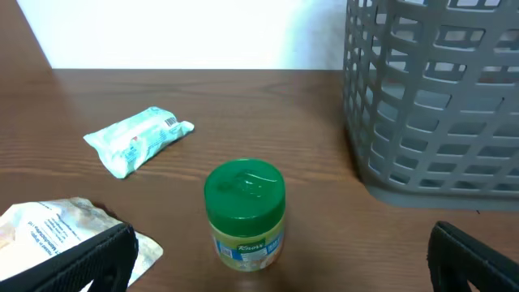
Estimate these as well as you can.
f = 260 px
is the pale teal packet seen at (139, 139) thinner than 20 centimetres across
Yes
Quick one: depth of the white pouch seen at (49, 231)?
That's 22.0 centimetres.
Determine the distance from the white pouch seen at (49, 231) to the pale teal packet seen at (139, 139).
I get 15.2 centimetres.
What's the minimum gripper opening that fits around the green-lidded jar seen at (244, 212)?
Around 6.2 centimetres across.
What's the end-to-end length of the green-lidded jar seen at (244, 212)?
Maybe 9.9 centimetres.
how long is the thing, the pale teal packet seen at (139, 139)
11.0 centimetres or so.
